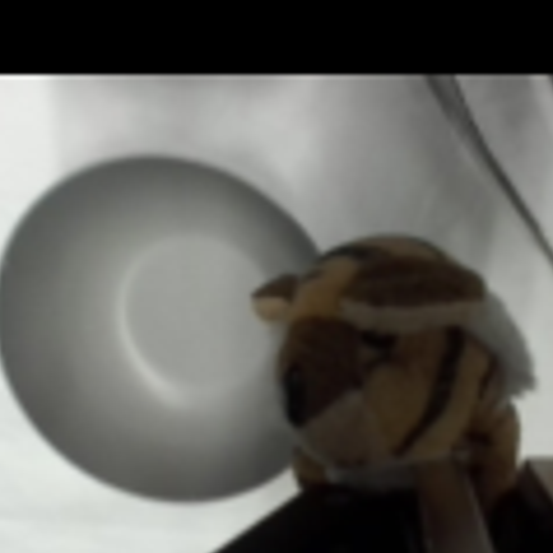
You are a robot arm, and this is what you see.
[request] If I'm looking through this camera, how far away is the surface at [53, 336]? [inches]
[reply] Around 12.6 in
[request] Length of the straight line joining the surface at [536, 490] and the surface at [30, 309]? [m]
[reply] Around 0.274 m
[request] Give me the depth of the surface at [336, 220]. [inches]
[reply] Around 12.9 in
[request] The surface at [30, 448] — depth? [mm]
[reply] Around 374 mm
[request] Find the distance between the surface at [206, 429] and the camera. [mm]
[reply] Around 338 mm
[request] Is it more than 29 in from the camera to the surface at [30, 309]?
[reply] No
